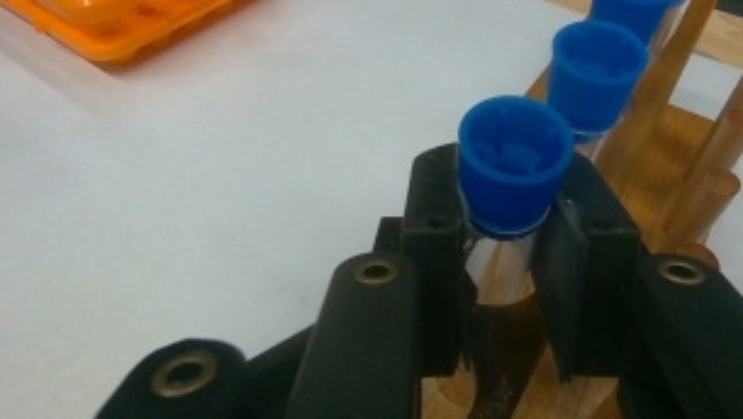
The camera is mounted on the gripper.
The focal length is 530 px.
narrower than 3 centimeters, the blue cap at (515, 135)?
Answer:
Yes
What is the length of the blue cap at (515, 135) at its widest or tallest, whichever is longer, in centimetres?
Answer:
2.3 centimeters
